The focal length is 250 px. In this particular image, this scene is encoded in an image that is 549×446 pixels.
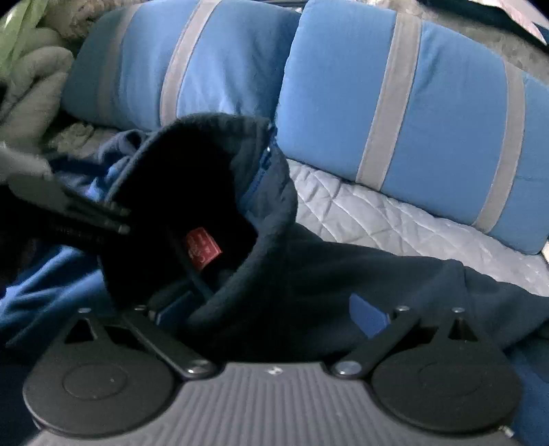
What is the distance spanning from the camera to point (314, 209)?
1.036ft

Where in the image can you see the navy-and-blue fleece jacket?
(281, 219)

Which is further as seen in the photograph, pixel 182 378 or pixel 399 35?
pixel 399 35

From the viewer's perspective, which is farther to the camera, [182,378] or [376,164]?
[376,164]

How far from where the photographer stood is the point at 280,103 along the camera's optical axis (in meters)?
0.400

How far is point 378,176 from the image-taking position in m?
0.374

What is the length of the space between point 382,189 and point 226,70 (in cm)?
33.3

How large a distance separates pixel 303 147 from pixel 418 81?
0.226m

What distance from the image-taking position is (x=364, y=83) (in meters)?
0.328

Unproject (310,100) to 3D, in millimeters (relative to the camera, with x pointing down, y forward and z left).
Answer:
(-209, 369, -60)

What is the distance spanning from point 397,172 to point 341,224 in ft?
0.508

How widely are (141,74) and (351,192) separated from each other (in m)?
0.470

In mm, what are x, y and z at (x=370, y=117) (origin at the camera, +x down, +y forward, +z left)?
(-172, 343, -148)

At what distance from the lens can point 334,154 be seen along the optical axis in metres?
0.388

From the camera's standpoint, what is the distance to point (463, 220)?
1.138 feet

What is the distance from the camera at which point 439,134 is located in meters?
0.310

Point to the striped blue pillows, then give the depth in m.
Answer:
[394,85], 0.311 m

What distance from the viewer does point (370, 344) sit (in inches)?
2.57
